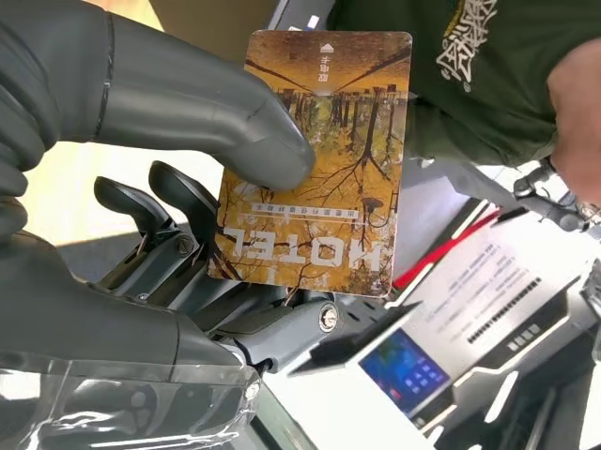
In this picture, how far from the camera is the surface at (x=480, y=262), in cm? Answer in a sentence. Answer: In camera coordinates, the surface at (x=480, y=262) has a depth of 764.1 cm.
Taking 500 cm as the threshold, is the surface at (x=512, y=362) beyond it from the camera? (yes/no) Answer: Yes
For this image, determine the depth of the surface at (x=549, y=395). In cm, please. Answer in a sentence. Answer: The estimated depth of the surface at (x=549, y=395) from the camera is 632.8 cm.
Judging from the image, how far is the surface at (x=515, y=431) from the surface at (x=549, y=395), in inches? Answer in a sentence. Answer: The direct distance between the surface at (x=515, y=431) and the surface at (x=549, y=395) works out to 34.9 in.
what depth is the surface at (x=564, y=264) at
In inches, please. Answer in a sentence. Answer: Looking through the camera, the surface at (x=564, y=264) is about 269.6 in away.
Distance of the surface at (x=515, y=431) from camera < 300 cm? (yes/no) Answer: No
